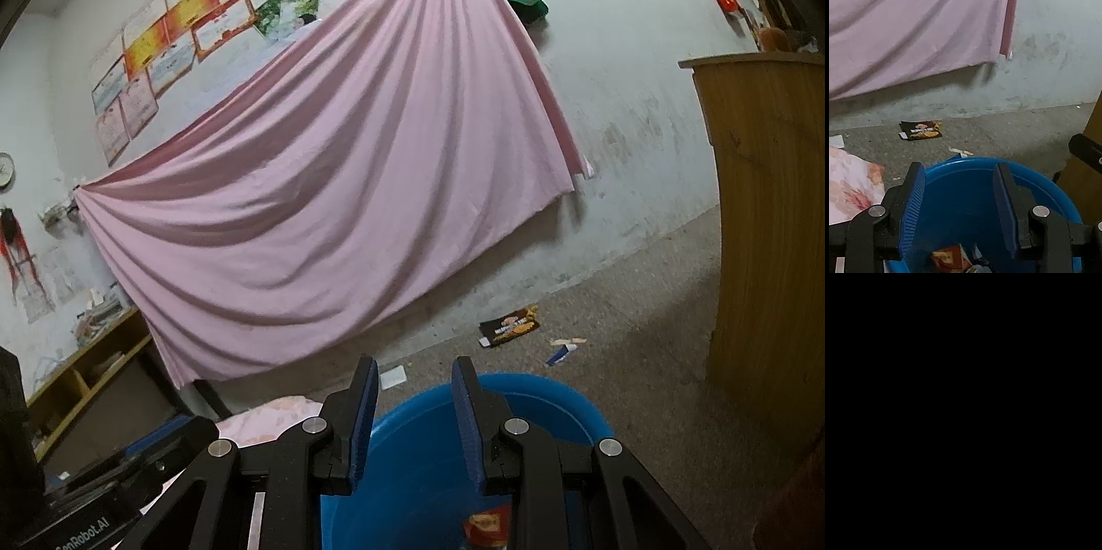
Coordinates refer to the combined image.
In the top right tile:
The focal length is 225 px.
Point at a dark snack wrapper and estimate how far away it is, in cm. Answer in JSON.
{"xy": [920, 130], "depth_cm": 118.2}
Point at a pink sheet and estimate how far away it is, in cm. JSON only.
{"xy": [838, 4], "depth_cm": 73.1}
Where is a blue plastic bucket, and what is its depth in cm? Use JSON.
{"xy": [1046, 187], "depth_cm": 32.5}
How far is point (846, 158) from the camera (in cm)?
29.1
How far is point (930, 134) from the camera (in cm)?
117.7
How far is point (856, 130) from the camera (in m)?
1.077
